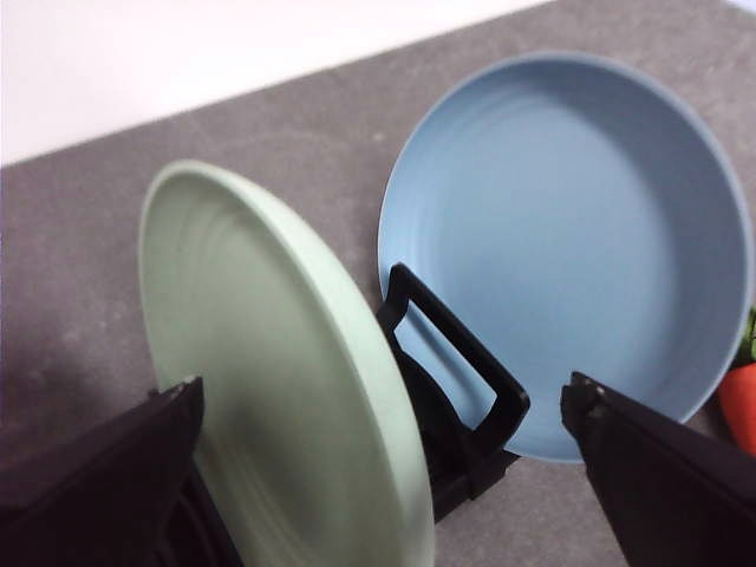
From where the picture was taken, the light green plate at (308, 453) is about 19.9 centimetres away.
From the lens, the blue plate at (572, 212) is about 27.6 centimetres away.
